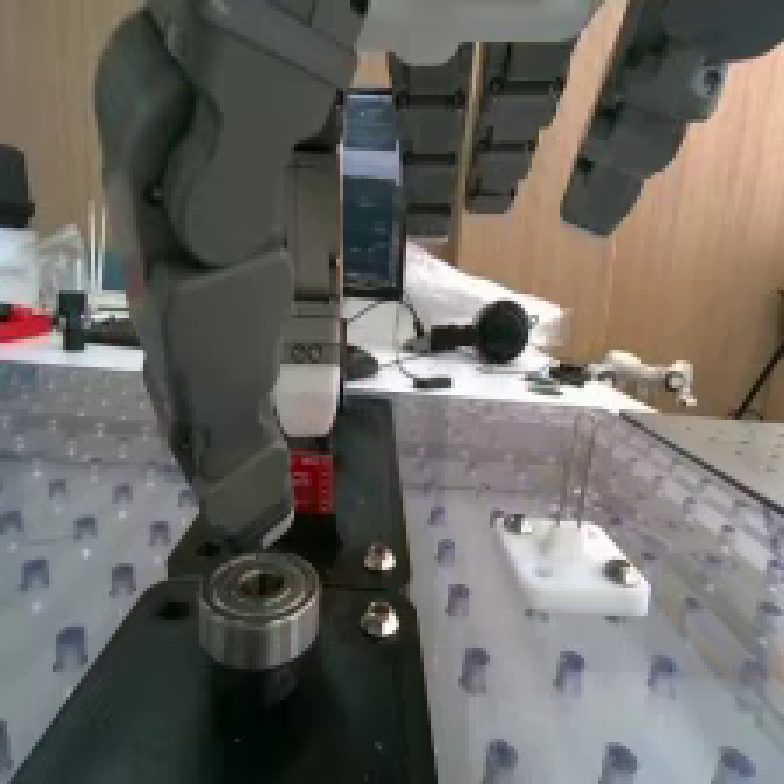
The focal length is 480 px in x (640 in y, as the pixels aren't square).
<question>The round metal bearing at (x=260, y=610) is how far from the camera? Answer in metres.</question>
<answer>0.090 m.</answer>
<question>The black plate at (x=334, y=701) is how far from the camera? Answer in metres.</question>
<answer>0.095 m.</answer>
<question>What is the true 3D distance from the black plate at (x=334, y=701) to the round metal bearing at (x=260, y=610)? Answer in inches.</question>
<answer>0.8 in.</answer>
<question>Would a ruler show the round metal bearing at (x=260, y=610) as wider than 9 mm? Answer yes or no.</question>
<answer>Yes.</answer>
